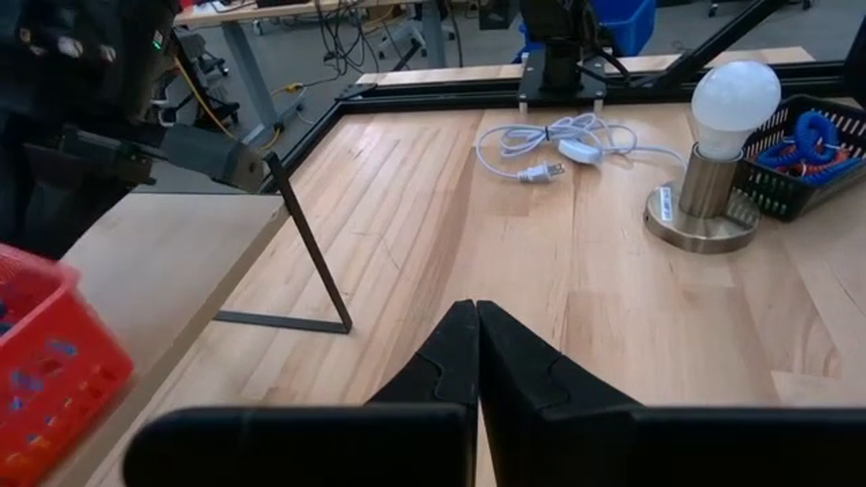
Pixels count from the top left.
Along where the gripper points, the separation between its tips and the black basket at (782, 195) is 29.3 cm.
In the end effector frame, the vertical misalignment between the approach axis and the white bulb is 5.4 cm up.
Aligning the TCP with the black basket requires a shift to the right.
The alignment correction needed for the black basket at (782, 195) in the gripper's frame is 30.5 cm right and 3.5 cm down.
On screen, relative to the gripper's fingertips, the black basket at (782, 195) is higher.
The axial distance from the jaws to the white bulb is 25.9 cm.
